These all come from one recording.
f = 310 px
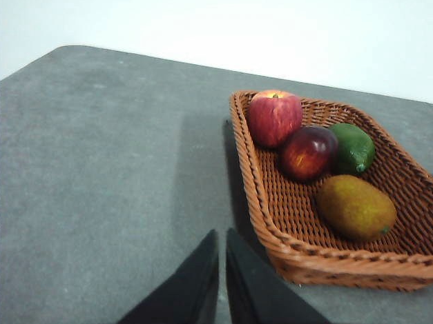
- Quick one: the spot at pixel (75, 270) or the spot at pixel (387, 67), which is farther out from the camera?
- I'd go with the spot at pixel (387, 67).
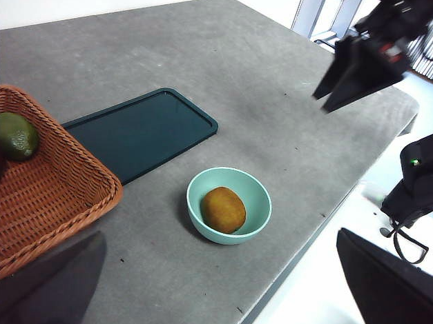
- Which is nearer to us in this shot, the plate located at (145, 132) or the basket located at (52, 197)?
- The basket is closer.
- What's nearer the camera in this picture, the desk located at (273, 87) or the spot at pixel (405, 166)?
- The spot at pixel (405, 166), it seems.
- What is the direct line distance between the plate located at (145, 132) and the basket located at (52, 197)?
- Somewhere around 19.6 cm.
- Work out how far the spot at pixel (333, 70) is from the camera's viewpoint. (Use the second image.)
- 45.7 cm.
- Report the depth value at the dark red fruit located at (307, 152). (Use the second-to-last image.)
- The dark red fruit located at (307, 152) sits about 32.8 cm away.
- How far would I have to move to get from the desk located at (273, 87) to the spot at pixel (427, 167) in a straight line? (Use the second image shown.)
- They're about 41.3 cm apart.
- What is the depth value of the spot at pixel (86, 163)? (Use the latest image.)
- Depth: 41.9 cm.
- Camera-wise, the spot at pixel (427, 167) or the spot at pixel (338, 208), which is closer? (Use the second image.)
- The spot at pixel (427, 167) is the nearer one.
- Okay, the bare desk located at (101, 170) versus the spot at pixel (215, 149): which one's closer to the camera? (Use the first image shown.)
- Closer: the bare desk located at (101, 170)
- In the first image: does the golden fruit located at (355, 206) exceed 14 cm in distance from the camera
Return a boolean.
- true
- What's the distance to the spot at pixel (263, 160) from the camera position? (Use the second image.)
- The spot at pixel (263, 160) sits about 58.7 cm away.
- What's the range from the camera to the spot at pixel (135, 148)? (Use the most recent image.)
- It's roughly 53.7 cm from the lens.
